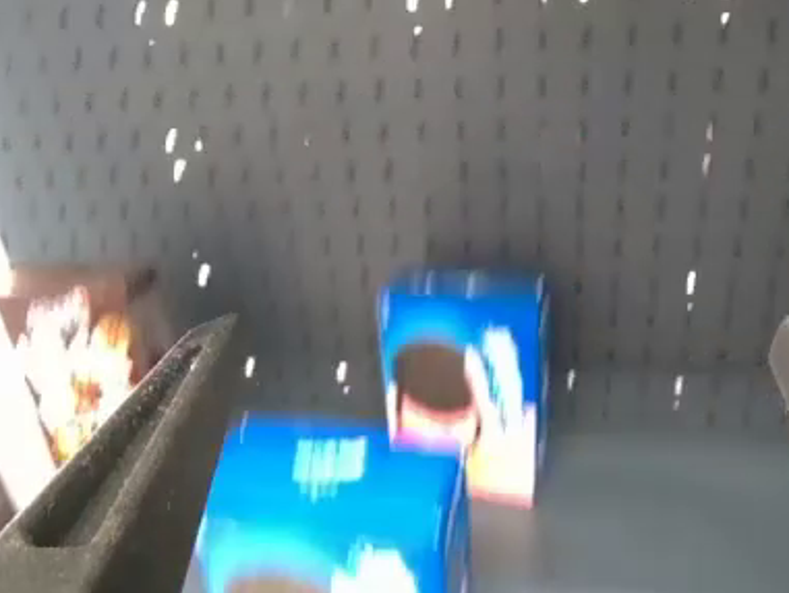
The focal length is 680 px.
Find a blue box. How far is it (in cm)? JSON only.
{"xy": [462, 318], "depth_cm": 38.6}
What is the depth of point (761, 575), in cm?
37.5
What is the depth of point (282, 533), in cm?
24.2
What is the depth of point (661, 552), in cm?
39.3
